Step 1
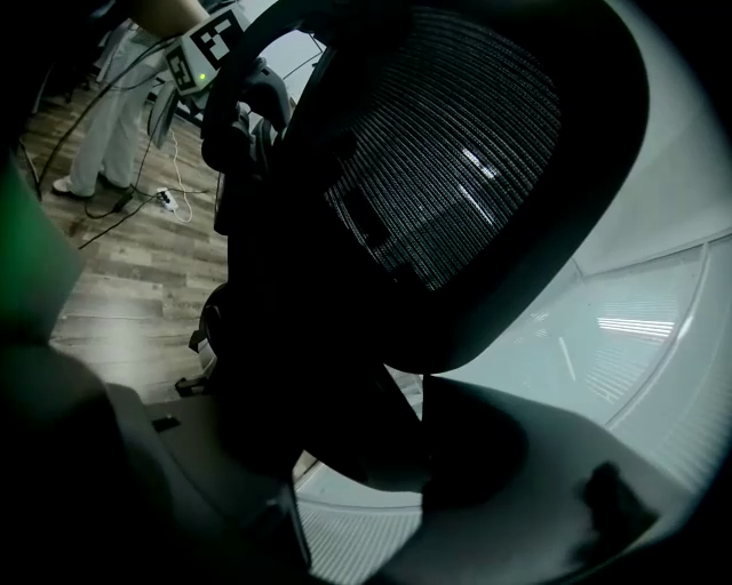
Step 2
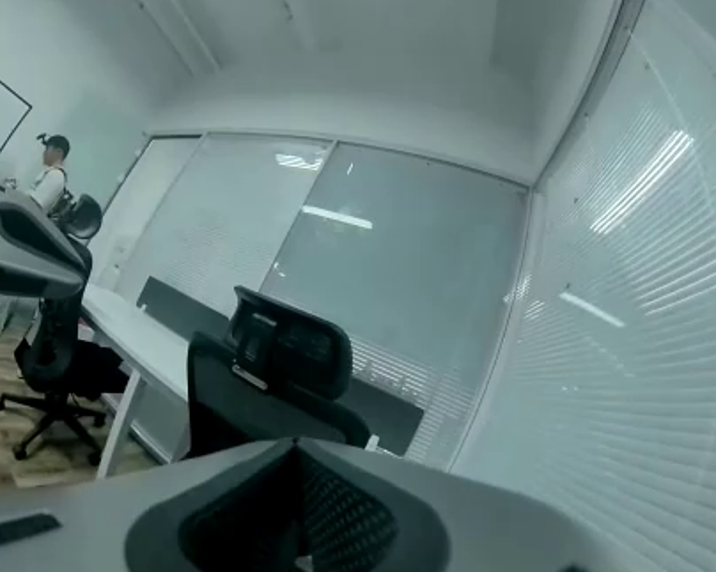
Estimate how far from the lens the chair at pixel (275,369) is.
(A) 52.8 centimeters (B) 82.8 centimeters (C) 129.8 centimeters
(A)
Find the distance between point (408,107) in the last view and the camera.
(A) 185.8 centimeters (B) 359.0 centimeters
(A)
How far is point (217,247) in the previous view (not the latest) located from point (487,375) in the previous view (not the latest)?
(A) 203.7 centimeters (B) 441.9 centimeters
(A)
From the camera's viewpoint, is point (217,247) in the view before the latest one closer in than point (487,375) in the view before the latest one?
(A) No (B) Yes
(A)
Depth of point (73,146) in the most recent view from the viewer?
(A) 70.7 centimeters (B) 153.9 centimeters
(B)
